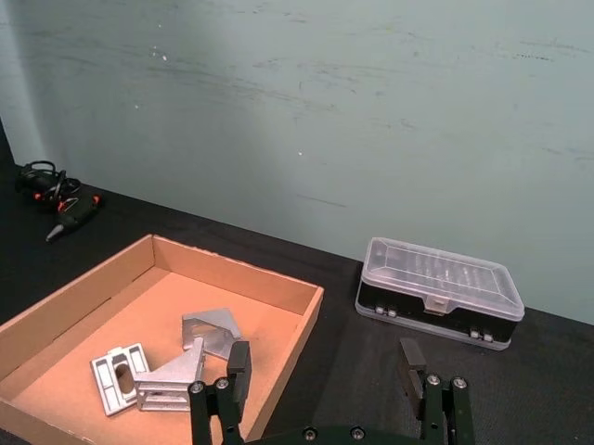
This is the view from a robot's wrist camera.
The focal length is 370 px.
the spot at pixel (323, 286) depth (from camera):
42.2 centimeters
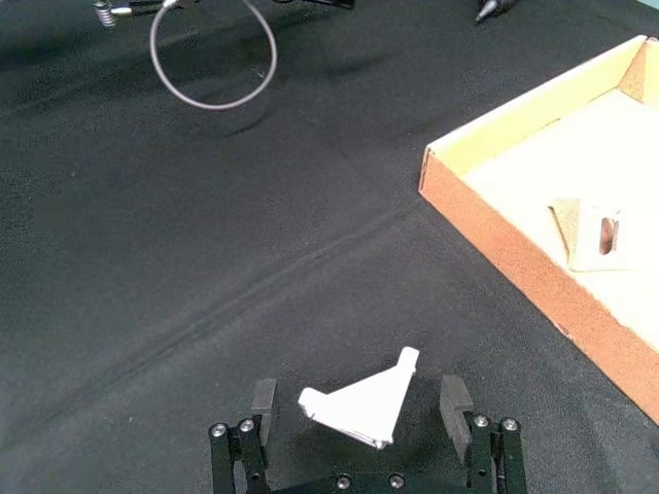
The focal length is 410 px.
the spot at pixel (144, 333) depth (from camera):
22.0 centimeters
